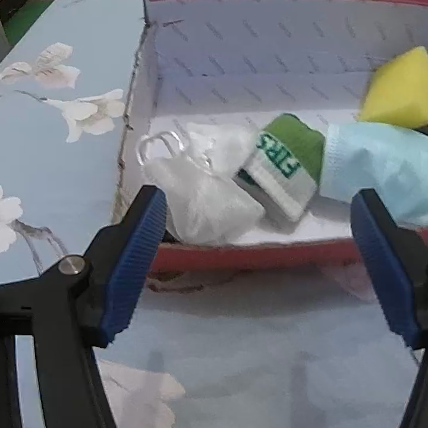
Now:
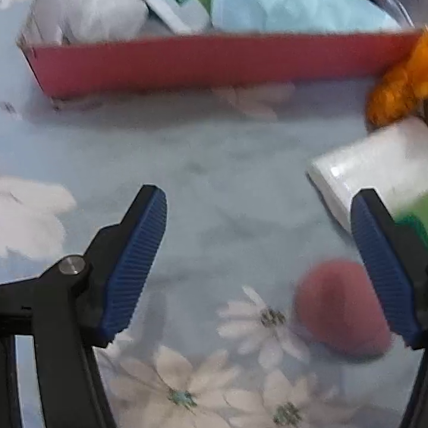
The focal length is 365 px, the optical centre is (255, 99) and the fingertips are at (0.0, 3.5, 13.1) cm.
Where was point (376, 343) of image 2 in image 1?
out of view
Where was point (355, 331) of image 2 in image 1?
out of view
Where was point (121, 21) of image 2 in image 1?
[234, 224]
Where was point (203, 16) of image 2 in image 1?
[311, 188]
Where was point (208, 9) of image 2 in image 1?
[317, 180]
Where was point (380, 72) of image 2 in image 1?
out of view
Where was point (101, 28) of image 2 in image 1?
[211, 231]
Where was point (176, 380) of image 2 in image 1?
out of view
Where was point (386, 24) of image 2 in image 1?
out of view
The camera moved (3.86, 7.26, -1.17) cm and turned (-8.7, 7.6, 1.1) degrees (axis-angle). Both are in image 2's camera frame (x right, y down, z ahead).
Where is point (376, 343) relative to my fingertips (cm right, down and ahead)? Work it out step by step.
Same point in image 1: out of view, so can't triangulate
Depth ~ 12.0 cm
Right of the camera ~ 5.0 cm
Down from the camera ~ 10.1 cm
Offset = (right, down, depth) - fingertips = (5.0, 10.1, 12.0) - (0.0, 3.5, 13.1) = (5.0, 6.6, -1.1) cm
Between the fingers? no
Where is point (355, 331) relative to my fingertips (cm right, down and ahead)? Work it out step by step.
Same point in image 1: out of view, so can't triangulate
Depth ~ 12.2 cm
Right of the camera ~ 4.0 cm
Down from the camera ~ 9.4 cm
Offset = (right, down, depth) - fingertips = (4.0, 9.4, 12.2) - (0.0, 3.5, 13.1) = (4.0, 5.9, -0.9) cm
Between the fingers? no
